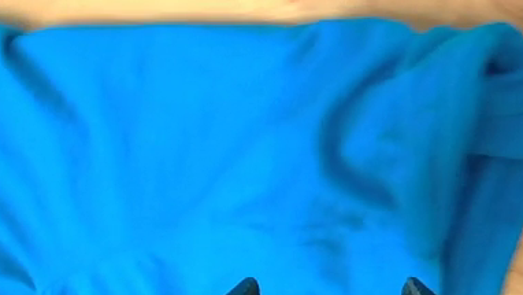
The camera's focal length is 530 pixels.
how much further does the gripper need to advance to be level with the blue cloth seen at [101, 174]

8.6 centimetres

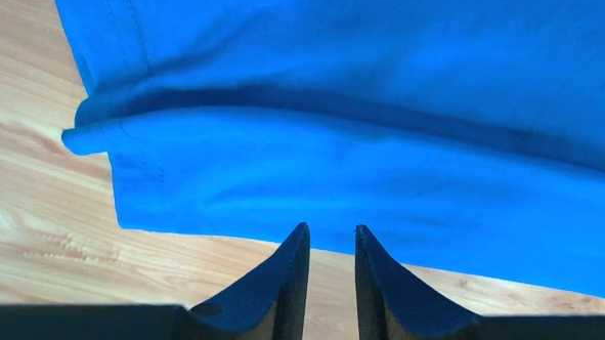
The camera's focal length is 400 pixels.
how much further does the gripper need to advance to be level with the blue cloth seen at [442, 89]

3.3 centimetres

